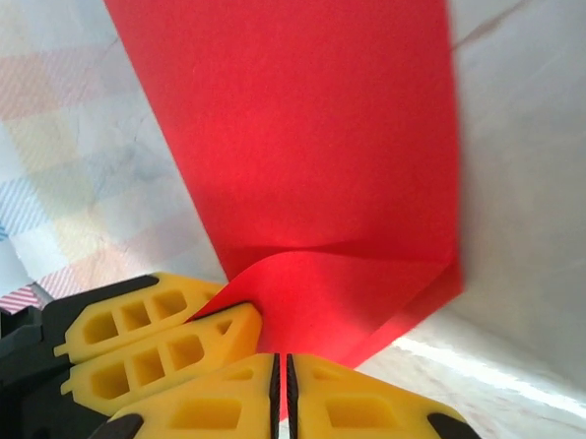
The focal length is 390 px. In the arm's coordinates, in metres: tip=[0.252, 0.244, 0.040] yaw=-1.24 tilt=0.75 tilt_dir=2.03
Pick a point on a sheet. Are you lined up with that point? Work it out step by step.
Sheet: at (301, 137)
Going straight down, the gripper lands at: (349, 311)
Offset right in the picture ~ -0.019 m
Offset up in the picture ~ 0.047 m
Picture right, in the arm's axes = (cos(yaw), sin(yaw)) = (cos(-1.24), sin(-1.24)) = (0.325, -0.946)
Picture up, in the arm's axes = (-sin(yaw), cos(yaw)) = (0.946, 0.325)
Move = offset right * picture right + offset up * picture up = -0.019 * (0.325, -0.946) + 0.047 * (0.946, 0.325) = (0.038, 0.033) m
Target = tip + move = (0.252, 0.244) + (0.038, 0.033) = (0.290, 0.277) m
Length of the move = sqrt(0.038**2 + 0.033**2) = 0.050 m
Lined up (within 0.02 m)? 0.050 >= 0.02, so no
